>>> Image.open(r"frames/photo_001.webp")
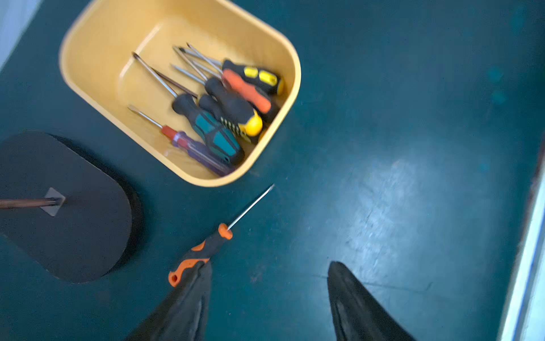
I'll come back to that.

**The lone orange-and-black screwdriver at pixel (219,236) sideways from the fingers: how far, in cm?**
left 5.7 cm

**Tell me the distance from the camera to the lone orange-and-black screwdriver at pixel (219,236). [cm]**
21.6 cm

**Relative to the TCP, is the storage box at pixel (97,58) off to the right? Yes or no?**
no

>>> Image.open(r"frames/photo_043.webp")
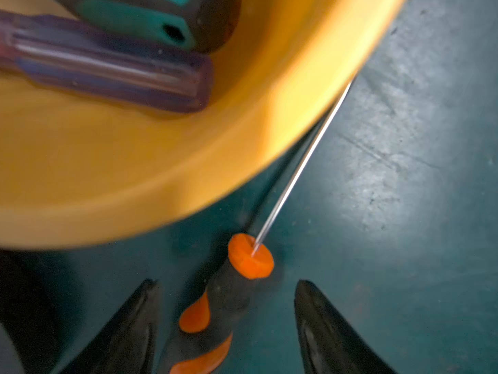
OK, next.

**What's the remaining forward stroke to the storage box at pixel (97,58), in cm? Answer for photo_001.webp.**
20.0 cm

